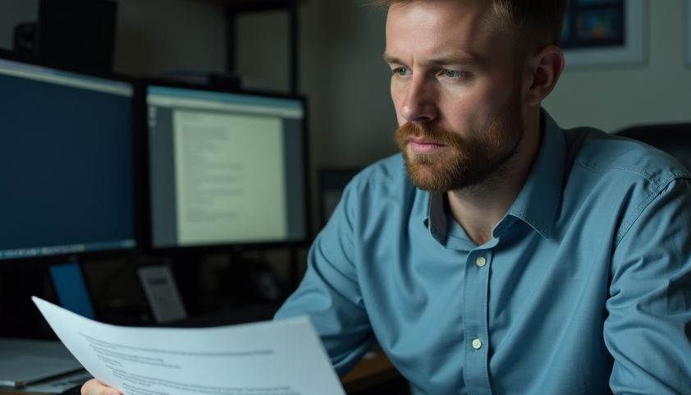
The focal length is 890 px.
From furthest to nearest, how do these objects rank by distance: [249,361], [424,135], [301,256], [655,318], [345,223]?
1. [301,256]
2. [345,223]
3. [424,135]
4. [655,318]
5. [249,361]

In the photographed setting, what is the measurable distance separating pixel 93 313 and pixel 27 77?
1.40 ft

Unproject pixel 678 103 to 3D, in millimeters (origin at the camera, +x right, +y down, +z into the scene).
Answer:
(826, -234, 2212)

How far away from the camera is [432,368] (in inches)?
49.2

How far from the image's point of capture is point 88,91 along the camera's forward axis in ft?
5.55

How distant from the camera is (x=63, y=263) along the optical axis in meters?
1.62

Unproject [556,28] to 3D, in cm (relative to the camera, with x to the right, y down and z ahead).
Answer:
(30, -24, 129)

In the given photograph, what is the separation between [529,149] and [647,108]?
1.14 meters

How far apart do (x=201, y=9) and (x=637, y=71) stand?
1.17 metres

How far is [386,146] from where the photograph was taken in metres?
2.61

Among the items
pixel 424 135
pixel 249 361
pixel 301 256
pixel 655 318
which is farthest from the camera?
pixel 301 256

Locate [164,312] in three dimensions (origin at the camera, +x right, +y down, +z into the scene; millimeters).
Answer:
(-359, 228, 1776)

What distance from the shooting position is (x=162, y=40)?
2.32 m

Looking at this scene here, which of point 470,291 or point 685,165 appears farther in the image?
point 685,165

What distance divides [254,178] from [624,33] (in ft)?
3.34

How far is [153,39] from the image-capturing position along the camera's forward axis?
230cm

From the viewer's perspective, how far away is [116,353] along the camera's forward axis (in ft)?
2.65

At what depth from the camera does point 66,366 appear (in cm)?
134

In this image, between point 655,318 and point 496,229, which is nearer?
point 655,318

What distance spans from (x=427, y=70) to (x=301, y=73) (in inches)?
63.3

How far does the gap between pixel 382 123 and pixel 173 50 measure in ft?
2.09

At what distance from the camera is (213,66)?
8.26ft
